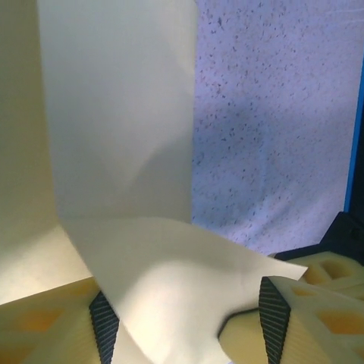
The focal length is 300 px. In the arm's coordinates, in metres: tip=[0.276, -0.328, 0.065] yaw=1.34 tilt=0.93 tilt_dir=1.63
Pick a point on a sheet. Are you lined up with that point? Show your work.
Sheet: at (117, 137)
Going straight down, the gripper lands at: (146, 269)
Gap right in the picture ≈ 0.015 m, ignoring height (the point only appears left of the landing spot because of the viewpoint)
Gap up in the picture ≈ 0.045 m
Picture right, in the arm's axes = (cos(yaw), sin(yaw)) = (cos(1.34), sin(1.34)) = (0.229, 0.973)
Picture up, in the arm's axes = (-sin(yaw), cos(yaw)) = (-0.973, 0.229)
Move = gap right × picture right + gap up × picture up = 0.015 × (0.229, 0.973) + 0.045 × (-0.973, 0.229) = (-0.040, 0.025) m
New position = tip + move = (0.276, -0.328) + (-0.040, 0.025) = (0.236, -0.303) m
Length of the move = √((-0.040)² + 0.025²) = 0.047 m
Lined up (within 0.02 m)? 0.047 ≥ 0.02, so no
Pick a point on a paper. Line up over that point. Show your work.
Paper: at (170, 273)
Going straight down, the gripper lands at: (146, 269)
Gap right in the picture ≈ 0.010 m
Gap up in the picture ≈ -0.005 m
Picture right, in the arm's axes = (cos(yaw), sin(yaw)) = (cos(1.34), sin(1.34)) = (0.229, 0.973)
Picture up, in the arm's axes = (-sin(yaw), cos(yaw)) = (-0.973, 0.229)
Move = gap right × picture right + gap up × picture up = 0.010 × (0.229, 0.973) + (-0.005) × (-0.973, 0.229) = (0.007, 0.009) m
New position = tip + move = (0.276, -0.328) + (0.007, 0.009) = (0.283, -0.319) m
Length of the move = √(0.007² + 0.009²) = 0.011 m
Lined up to begin with (within 0.02 m)? 0.011 < 0.02, so yes
